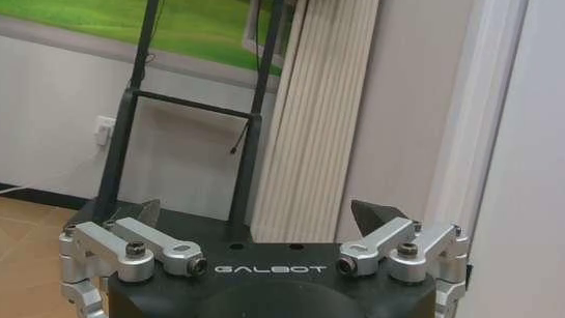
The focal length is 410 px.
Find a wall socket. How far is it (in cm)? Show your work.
Position in the image: (104, 124)
Endpoints: (99, 145), (106, 117)
Size in the image = √((106 − 99)² + (145 − 117)²) = 29 px
Actual size ≈ 12.6 cm
Depth = focal length × actual size / size in the image = 410 × 12.6 / 29 = 178.1 cm
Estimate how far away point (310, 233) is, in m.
1.756
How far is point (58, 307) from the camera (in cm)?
105.5
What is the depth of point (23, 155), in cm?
175.7
